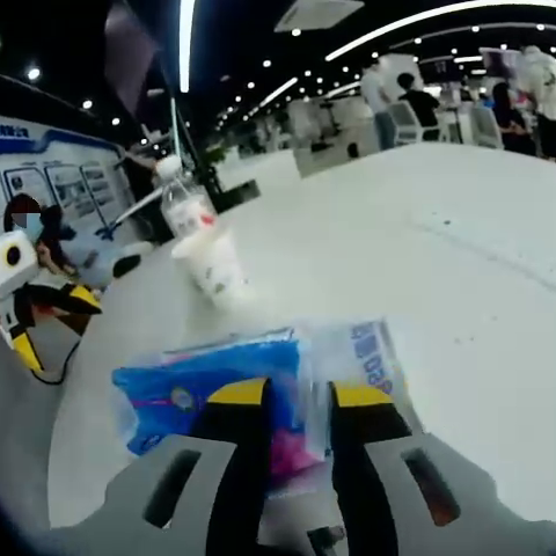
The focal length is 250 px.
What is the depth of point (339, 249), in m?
0.291
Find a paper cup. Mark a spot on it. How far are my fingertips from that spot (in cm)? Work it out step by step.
Where the fingertips would meet: at (317, 373), depth: about 12.8 cm
Paper cup: at (207, 255), depth: about 21.5 cm
Forward = object depth - fingertip depth = 21.5 - 12.8 = 8.7 cm
Right of the fingertips: about -9.3 cm
Down from the fingertips: about -7.2 cm
Distance = sqrt(forward^2 + right^2 + down^2) = sqrt(8.7^2 + (-9.3)^2 + (-7.2)^2) = 14.6 cm
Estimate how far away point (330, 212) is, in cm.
40.2
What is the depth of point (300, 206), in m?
0.480
